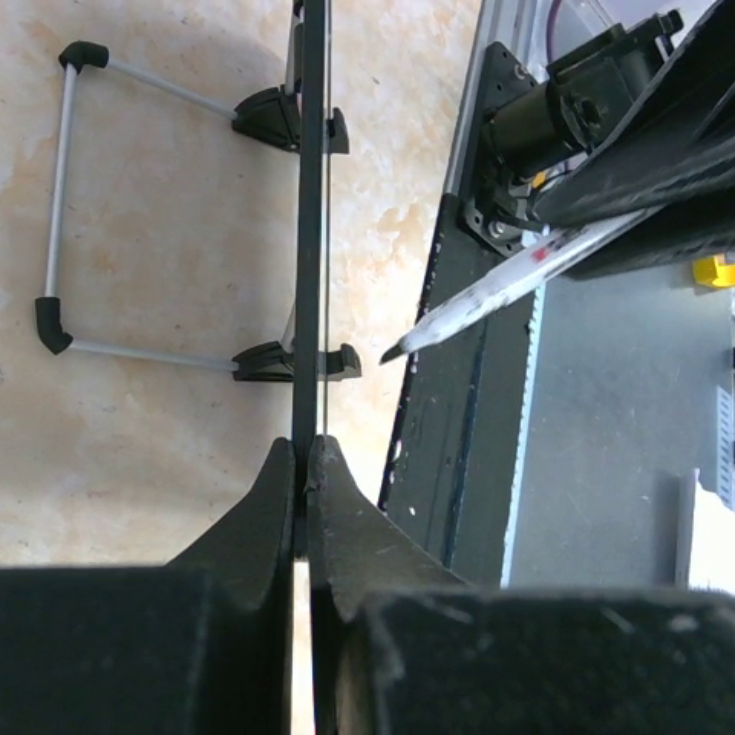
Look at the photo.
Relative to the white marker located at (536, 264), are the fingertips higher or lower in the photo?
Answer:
Lower.
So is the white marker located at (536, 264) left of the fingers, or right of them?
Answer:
Right.
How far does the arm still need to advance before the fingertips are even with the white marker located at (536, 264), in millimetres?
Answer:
46 mm.
